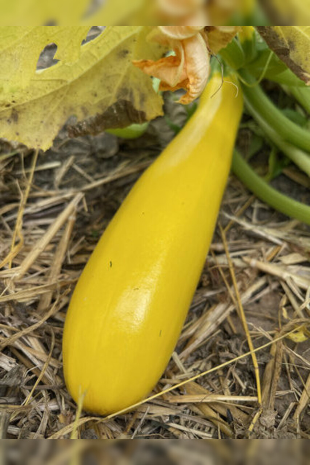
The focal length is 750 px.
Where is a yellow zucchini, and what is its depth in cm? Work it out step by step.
Pixel: (151, 262)
Opposite edges: (86, 408), (230, 80)
Apparent size = √((230 - 86)² + (408 - 80)²) = 358 px
Real size ≈ 22.5 cm
Distance from the camera = focal length · real size / apparent size = 750 · 22.5 / 358 = 47.1 cm
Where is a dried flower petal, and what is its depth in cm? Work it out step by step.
Pixel: (181, 67)
Opposite edges: (150, 75), (208, 58)
Apparent size = √((208 - 150)² + (75 - 58)²) = 60 px
Real size ≈ 3.3 cm
Distance from the camera = focal length · real size / apparent size = 750 · 3.3 / 60 = 41.2 cm
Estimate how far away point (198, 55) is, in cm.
39.2
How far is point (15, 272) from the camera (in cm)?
54.3
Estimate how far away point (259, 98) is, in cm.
57.0
